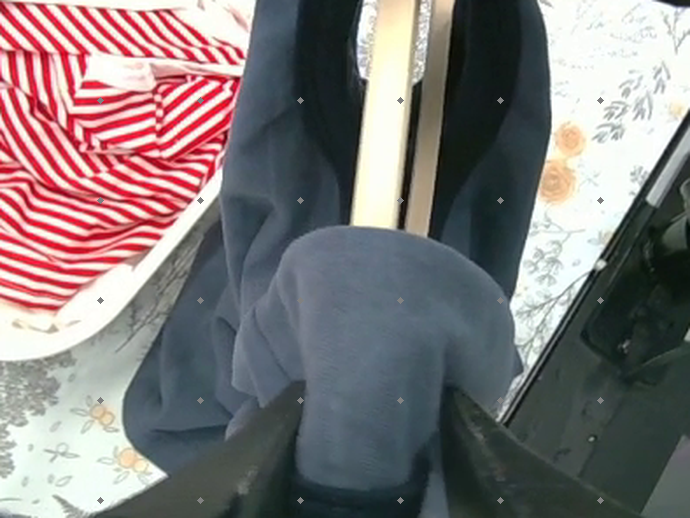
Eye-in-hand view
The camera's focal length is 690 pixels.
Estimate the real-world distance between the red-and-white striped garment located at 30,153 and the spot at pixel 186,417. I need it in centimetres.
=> 19.0
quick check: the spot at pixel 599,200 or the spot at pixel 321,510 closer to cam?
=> spot at pixel 321,510
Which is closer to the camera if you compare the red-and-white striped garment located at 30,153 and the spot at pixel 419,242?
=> spot at pixel 419,242
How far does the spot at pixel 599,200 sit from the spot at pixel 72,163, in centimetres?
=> 38.8
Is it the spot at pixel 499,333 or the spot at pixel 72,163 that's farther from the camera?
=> spot at pixel 72,163
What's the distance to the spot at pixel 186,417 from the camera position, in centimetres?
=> 43.8
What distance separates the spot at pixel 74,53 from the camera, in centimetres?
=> 44.4
